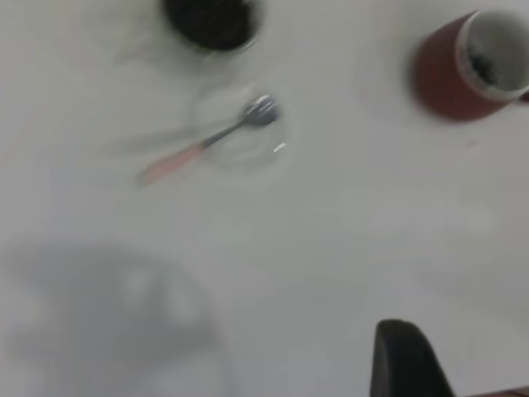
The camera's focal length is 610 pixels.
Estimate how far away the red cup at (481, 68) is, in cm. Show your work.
Real size ≈ 8.8 cm
Edges: (468, 14), (493, 112)
Apparent size = √((493 − 468)² + (112 − 14)²) = 101 px
Distance from the camera = focal length × real size / apparent size = 610 × 8.8 / 101 = 53.1 cm
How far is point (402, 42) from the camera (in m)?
0.598
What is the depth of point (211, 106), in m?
0.553
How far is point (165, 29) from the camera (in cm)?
50.5
